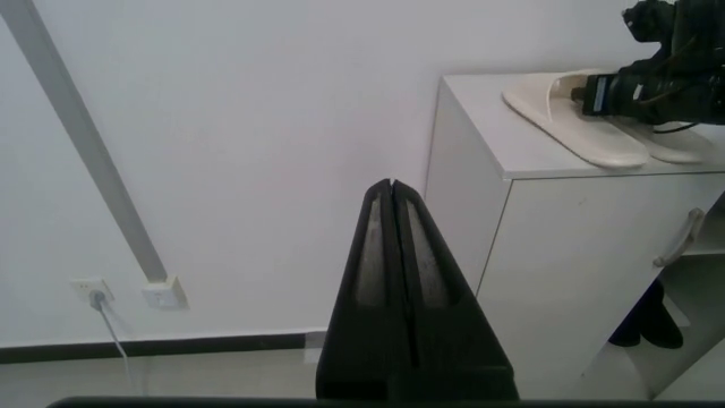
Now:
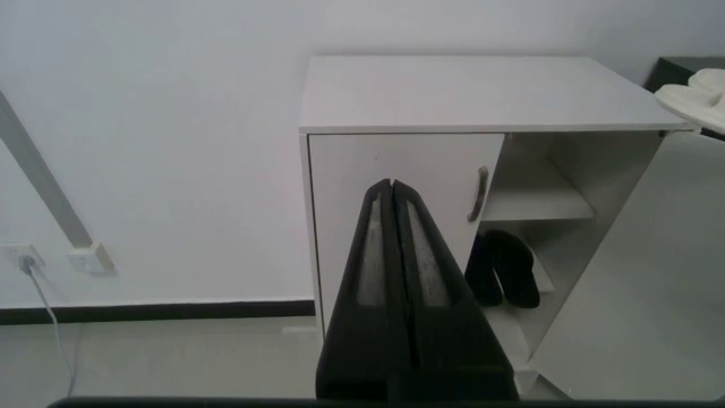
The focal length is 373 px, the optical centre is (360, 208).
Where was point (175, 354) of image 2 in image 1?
[251, 387]
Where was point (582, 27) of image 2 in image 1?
out of view
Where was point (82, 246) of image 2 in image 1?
[157, 280]
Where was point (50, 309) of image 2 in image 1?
[119, 344]
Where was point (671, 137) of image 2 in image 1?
out of view
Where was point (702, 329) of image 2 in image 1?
out of view
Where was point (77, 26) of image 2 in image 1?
[183, 49]
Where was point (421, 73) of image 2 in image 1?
hidden
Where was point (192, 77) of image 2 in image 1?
[302, 100]
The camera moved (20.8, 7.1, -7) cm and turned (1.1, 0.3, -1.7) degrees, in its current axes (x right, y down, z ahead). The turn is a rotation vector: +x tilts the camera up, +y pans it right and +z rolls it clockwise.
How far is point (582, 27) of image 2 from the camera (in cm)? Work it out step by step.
Match in image 1: out of view, so can't triangulate
Depth ≈ 64.4 cm
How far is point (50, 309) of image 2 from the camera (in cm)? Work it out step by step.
Match in image 1: (119, 344)
Lens distortion: small
Without the rotation = (119, 344) rotated by (-1.1, -0.3, 1.7) degrees = (110, 345)
Disparity in x = 110 - 50 = 60 px
Pixels from centre = 110 - 360 = -250 px
Depth = (focal length × move right - pixels from centre × move ahead) / disparity = (373 × 20.8 - (-250) × (-7)) / 60 = (7758.4 - 1750) / 60 = 6008.4 / 60 = 100.1 cm
